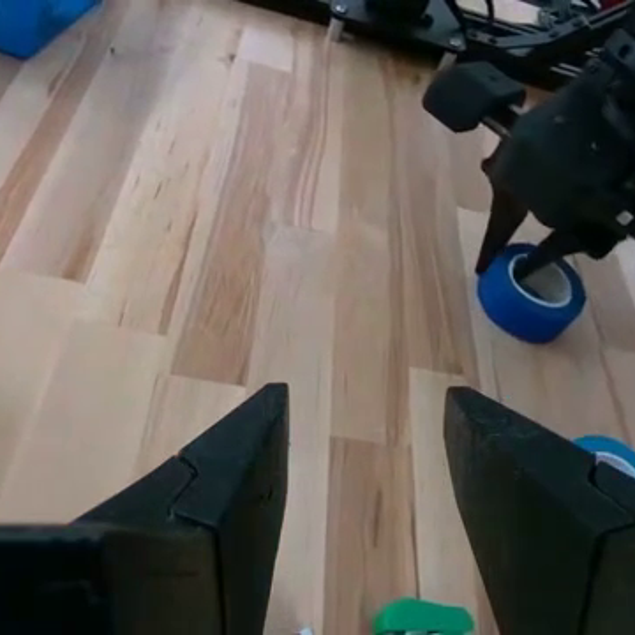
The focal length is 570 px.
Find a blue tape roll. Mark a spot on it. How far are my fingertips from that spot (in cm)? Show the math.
Where the fingertips would meet: at (372, 422), depth ~ 11.0 cm
Blue tape roll: at (533, 316), depth ~ 34.5 cm
Forward = object depth - fingertip depth = 34.5 - 11.0 = 23.5 cm
Right of the fingertips ~ 11.9 cm
Down from the fingertips ~ -2.3 cm
Total distance = sqrt(forward**2 + right**2 + down**2) = sqrt(23.5**2 + 11.9**2 + (-2.3)**2) = 26.4 cm
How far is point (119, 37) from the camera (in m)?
0.424
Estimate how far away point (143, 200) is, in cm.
34.0
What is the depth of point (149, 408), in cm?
26.8
